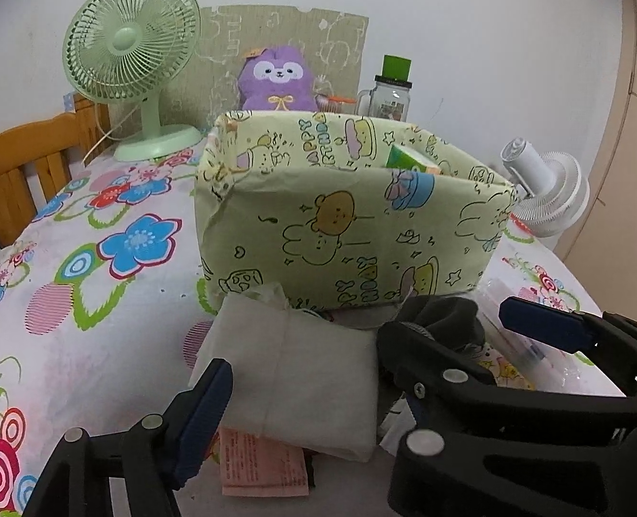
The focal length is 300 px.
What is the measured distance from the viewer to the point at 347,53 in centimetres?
53.0

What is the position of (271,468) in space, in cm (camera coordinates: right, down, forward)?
(-2.1, 9.2, 10.5)

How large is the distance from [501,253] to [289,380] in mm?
280

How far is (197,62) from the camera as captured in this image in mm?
476

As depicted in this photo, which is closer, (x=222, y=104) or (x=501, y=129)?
(x=222, y=104)

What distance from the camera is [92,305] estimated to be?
0.171 m

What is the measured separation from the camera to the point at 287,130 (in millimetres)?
245

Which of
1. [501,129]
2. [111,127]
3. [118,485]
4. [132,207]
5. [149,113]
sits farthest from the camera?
[501,129]

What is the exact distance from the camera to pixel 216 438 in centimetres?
11.8

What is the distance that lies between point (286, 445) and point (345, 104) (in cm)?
55.9

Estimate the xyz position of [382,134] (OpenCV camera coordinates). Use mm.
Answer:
(62, -124, 268)

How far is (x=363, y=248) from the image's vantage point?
156 mm

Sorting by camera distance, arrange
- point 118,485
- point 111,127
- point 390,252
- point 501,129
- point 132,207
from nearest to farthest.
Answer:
point 118,485 < point 390,252 < point 132,207 < point 111,127 < point 501,129

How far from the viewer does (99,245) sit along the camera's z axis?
22.5 centimetres

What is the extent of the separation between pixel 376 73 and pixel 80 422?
742 millimetres

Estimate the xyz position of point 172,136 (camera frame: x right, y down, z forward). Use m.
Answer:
(-0.255, -0.222, 0.445)

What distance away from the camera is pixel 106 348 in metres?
0.147

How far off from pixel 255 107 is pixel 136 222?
312mm

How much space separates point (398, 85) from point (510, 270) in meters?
0.390

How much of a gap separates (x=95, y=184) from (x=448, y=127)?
2.592ft

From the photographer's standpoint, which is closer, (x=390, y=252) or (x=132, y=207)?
(x=390, y=252)

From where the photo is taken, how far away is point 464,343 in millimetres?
127

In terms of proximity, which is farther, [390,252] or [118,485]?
[390,252]
